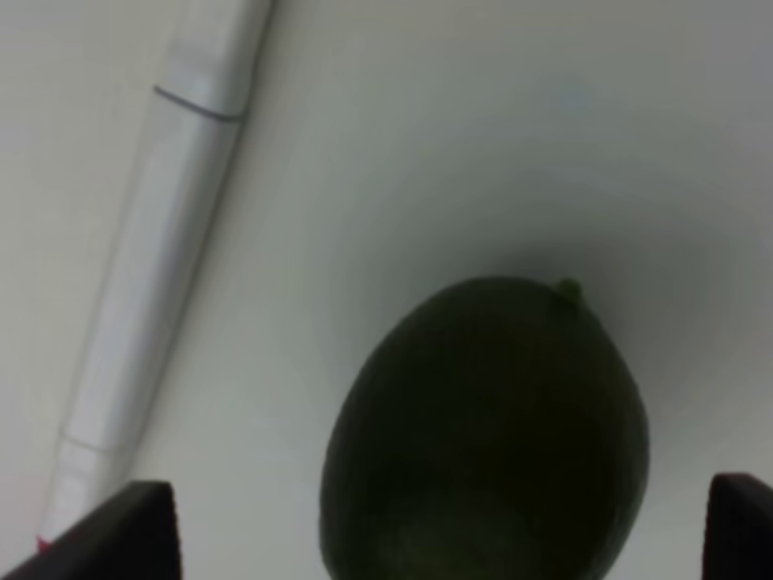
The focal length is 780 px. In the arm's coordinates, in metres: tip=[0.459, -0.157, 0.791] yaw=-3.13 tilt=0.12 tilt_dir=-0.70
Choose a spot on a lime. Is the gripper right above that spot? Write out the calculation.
Lime: at (485, 452)
Where the gripper would land: (448, 490)
Offset right in the picture ≈ 0.006 m
Offset up in the picture ≈ 0.005 m
Picture right, in the arm's axes = (cos(yaw), sin(yaw)) = (cos(-3.13), sin(-3.13)) = (-1.000, -0.012)
Picture up, in the arm's axes = (-sin(yaw), cos(yaw)) = (0.012, -1.000)
Move = offset right * picture right + offset up * picture up = 0.006 * (-1.000, -0.012) + 0.005 * (0.012, -1.000) = (-0.006, -0.005) m
Goal = tip + move = (0.459, -0.157) + (-0.006, -0.005) = (0.453, -0.162) m
Length of the move = sqrt((-0.006)^2 + (-0.005)^2) = 0.008 m
Lined up (within 0.02 m)? 0.008 < 0.02, so yes
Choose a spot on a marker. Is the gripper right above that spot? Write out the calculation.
Marker: at (149, 281)
Where the gripper would land: (448, 490)
Offset right in the picture ≈ -0.075 m
Offset up in the picture ≈ 0.017 m
Picture right, in the arm's axes = (cos(yaw), sin(yaw)) = (cos(-3.13), sin(-3.13)) = (-1.000, -0.012)
Picture up, in the arm's axes = (-sin(yaw), cos(yaw)) = (0.012, -1.000)
Move = offset right * picture right + offset up * picture up = -0.075 * (-1.000, -0.012) + 0.017 * (0.012, -1.000) = (0.075, -0.016) m
Goal = tip + move = (0.459, -0.157) + (0.075, -0.016) = (0.534, -0.173) m
Length of the move = sqrt(0.075^2 + (-0.016)^2) = 0.077 m
Lined up (within 0.02 m)? 0.077 >= 0.02, so no
